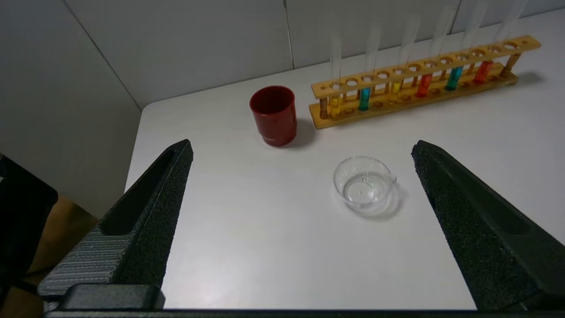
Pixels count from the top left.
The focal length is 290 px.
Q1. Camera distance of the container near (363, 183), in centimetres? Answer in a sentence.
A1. Looking through the camera, the container near (363, 183) is about 46.9 cm away.

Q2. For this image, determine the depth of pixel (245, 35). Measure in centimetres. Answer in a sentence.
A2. The camera is separated from pixel (245, 35) by 62.8 cm.

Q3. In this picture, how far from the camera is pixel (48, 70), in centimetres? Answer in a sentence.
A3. In this image, the depth of pixel (48, 70) is roughly 62.2 cm.

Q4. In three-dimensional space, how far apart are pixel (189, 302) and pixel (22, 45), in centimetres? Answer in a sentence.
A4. Going straight from pixel (189, 302) to pixel (22, 45) covers 60.8 cm.

